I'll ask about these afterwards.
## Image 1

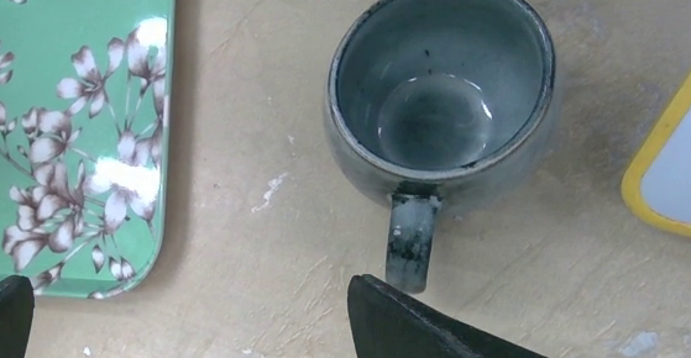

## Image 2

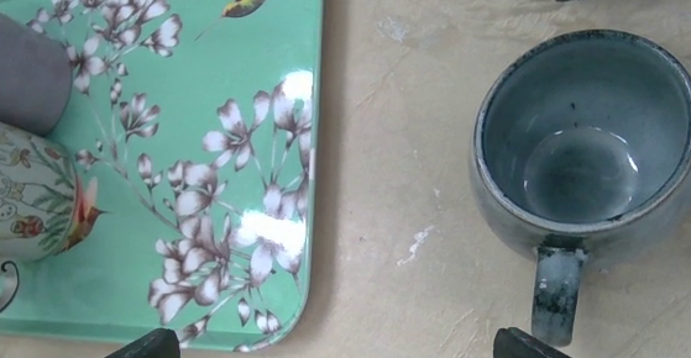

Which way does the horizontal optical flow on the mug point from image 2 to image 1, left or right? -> left
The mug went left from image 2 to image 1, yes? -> yes
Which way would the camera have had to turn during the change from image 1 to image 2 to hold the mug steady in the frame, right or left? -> right
